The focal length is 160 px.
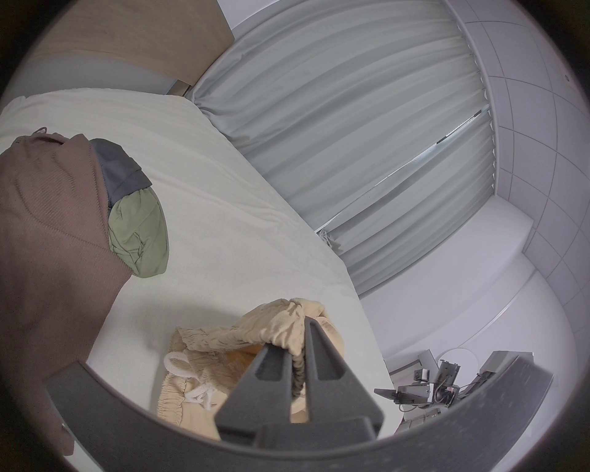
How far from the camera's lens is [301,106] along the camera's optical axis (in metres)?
0.831

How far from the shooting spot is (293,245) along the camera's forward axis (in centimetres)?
74.6

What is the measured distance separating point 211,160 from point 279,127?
1.953 ft

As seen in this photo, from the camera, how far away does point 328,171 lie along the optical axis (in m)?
1.111

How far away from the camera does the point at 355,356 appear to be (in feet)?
1.768

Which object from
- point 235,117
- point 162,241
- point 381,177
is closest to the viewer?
point 162,241

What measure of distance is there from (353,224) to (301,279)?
981 millimetres

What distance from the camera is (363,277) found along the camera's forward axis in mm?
1829

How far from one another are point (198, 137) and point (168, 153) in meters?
0.290

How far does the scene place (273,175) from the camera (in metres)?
1.106

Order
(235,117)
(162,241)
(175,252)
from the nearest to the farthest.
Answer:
(162,241)
(175,252)
(235,117)

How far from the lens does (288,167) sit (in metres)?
1.077

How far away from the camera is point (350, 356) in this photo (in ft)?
1.694

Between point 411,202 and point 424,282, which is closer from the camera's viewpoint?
point 411,202

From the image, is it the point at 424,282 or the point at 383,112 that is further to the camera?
the point at 424,282

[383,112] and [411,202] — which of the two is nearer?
[383,112]

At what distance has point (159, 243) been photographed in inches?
7.72

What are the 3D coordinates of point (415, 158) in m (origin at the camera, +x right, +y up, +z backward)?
(1.028, 0.662, -1.074)

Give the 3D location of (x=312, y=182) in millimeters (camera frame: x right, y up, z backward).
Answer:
(132, 403, -1162)

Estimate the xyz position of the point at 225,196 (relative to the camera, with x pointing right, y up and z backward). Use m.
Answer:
(-0.227, 0.128, -0.485)

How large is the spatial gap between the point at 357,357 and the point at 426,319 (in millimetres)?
1818

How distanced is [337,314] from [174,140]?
93.5 centimetres

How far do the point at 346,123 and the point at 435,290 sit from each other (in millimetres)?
2181
